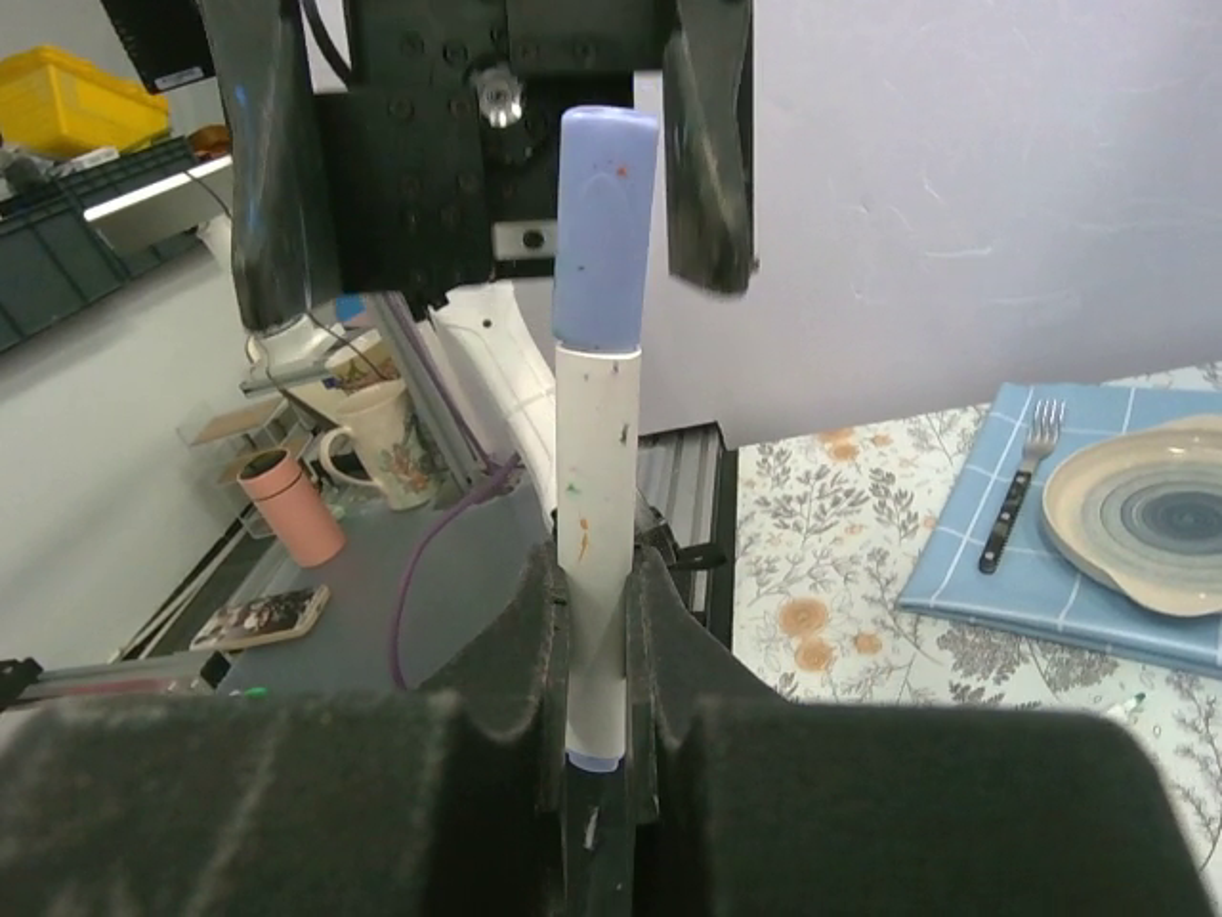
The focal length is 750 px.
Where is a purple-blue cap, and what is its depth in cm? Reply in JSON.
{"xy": [608, 144], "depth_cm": 9.7}
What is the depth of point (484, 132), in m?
0.194
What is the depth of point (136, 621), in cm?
230.7
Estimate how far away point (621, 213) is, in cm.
10.2
